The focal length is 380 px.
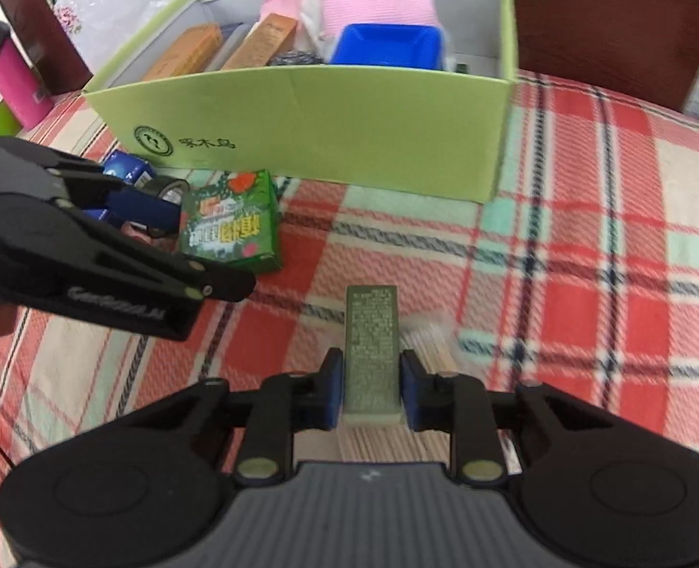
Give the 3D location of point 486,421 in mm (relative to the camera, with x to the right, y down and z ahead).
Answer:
(28, 29, 73)

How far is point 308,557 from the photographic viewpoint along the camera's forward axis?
40 millimetres

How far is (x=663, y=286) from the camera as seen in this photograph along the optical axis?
0.539ft

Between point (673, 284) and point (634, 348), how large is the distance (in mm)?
51

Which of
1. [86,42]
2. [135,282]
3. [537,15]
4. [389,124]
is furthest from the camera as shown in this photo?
[86,42]

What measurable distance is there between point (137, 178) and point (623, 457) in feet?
1.01

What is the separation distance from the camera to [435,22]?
19.5 centimetres

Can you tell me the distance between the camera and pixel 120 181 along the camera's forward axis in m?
0.18

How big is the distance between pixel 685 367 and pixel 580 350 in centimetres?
7.0

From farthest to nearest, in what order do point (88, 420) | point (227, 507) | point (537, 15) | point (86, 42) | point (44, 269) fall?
point (86, 42) > point (537, 15) > point (88, 420) > point (44, 269) > point (227, 507)

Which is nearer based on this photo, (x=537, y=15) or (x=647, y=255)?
(x=647, y=255)

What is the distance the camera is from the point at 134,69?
0.23 metres

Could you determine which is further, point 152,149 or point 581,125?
point 152,149

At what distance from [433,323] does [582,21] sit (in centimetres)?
25.7

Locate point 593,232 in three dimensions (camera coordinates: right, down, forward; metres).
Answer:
(0.139, -0.028, 0.186)

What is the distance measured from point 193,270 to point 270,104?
3.68 inches

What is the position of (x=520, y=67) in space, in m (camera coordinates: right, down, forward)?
(0.142, -0.181, 0.260)

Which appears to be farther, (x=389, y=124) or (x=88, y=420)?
(x=88, y=420)

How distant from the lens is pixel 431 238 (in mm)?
205

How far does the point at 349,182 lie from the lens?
0.23m

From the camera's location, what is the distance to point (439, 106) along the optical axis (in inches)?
5.83

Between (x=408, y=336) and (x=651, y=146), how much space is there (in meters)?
0.22

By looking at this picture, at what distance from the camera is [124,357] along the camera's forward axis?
205 mm
